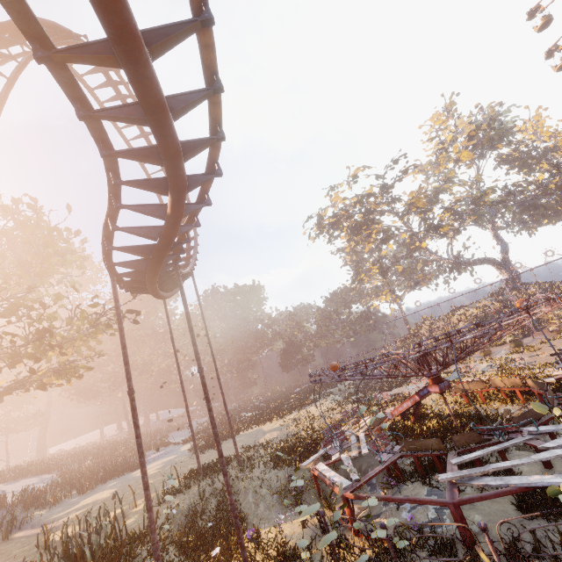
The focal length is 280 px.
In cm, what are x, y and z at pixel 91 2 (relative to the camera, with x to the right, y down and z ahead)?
(-187, -275, 278)

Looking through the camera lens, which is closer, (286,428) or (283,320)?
(286,428)

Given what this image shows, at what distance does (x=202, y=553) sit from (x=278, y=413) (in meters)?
19.1

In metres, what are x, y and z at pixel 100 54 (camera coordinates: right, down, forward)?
(-2.18, -2.74, 3.40)

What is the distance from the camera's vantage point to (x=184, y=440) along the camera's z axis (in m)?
34.2

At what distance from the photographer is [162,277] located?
408 inches

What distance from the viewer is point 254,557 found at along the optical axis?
7.87m

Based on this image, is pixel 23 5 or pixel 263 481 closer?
pixel 23 5

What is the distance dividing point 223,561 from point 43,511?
19337 millimetres

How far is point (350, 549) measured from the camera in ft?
24.7

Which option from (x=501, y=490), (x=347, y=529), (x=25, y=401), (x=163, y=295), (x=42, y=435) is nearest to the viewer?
(x=501, y=490)

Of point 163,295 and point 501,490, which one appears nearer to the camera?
point 501,490

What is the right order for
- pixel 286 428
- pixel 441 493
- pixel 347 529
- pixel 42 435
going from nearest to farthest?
pixel 441 493, pixel 347 529, pixel 286 428, pixel 42 435

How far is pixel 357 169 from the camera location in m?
35.0

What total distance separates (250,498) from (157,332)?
5711 centimetres

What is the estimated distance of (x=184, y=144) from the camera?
5.31 m

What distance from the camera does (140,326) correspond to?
59.0 meters

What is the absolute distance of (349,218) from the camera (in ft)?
131

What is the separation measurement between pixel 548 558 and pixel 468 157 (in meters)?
49.2

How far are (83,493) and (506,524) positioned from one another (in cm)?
2830

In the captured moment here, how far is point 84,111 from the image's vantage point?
4211 mm

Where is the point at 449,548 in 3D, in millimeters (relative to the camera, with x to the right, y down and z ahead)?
(3481, 5535, 5816)

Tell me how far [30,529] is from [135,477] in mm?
6575
